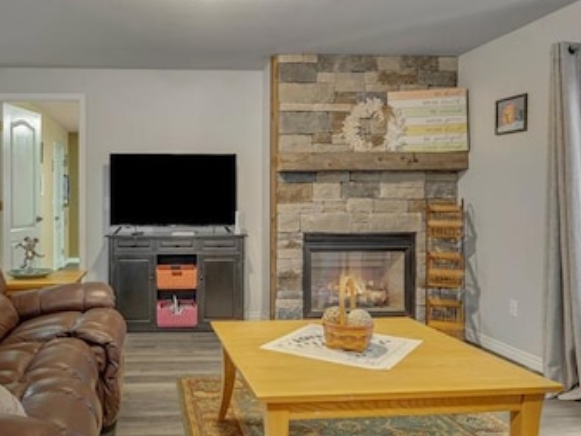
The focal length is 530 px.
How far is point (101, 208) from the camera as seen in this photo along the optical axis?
4900 mm

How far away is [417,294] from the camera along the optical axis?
4.96 meters

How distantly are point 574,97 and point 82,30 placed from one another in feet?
10.6

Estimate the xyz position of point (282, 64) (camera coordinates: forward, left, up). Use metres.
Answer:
(4.63, 0.09, 1.32)

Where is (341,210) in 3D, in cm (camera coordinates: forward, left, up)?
(482, -41, 7)

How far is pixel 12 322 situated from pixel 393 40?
136 inches

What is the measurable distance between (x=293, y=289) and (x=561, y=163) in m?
2.20

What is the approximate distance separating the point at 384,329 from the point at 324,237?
198cm

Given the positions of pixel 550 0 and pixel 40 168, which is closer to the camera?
pixel 550 0

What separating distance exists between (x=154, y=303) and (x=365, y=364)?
9.36 ft

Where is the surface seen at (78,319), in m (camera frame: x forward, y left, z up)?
(2.62, 1.10, -0.53)

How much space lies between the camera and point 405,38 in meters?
4.34

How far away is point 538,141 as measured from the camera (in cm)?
403

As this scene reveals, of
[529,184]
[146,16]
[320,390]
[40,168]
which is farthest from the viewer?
[40,168]

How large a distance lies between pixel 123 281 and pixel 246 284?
120 centimetres

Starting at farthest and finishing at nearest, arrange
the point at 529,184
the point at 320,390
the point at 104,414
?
the point at 529,184, the point at 104,414, the point at 320,390

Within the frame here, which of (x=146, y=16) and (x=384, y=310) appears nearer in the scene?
(x=146, y=16)

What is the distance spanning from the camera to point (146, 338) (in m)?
4.42

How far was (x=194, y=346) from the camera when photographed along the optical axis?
4.23 meters

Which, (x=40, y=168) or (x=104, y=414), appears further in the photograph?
(x=40, y=168)

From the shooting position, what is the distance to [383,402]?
1.98 meters

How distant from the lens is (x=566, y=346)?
11.7 feet

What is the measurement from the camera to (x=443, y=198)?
198 inches
